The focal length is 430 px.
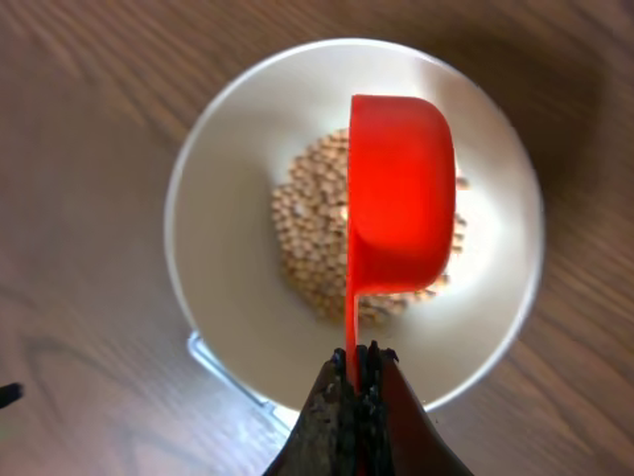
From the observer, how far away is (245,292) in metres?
0.237

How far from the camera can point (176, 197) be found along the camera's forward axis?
20.8 centimetres

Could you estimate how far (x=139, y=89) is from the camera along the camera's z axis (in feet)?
1.091

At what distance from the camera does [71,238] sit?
36.0 centimetres

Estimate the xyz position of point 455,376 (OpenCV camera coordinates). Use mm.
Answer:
(60, 59, 181)

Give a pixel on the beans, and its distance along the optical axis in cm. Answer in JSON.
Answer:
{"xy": [312, 226], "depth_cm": 25.4}

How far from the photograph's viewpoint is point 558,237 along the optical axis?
25.0cm

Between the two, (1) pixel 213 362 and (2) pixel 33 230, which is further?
(2) pixel 33 230

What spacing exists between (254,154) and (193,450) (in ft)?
0.791

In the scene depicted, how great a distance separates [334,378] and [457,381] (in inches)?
4.37

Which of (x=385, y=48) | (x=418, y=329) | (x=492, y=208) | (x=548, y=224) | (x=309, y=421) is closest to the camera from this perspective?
(x=309, y=421)

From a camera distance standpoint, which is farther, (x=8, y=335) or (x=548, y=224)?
(x=8, y=335)

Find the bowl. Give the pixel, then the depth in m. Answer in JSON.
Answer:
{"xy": [221, 304], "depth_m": 0.224}

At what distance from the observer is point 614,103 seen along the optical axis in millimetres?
237

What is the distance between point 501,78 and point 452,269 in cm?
12.4

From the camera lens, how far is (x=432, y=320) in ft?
0.745

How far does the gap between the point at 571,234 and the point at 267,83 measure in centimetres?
19.5

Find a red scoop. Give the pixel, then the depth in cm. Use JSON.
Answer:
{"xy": [399, 198], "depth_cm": 9.3}

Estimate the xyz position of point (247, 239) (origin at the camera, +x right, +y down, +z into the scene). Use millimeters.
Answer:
(-39, 1, 247)

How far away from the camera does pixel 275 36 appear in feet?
0.976
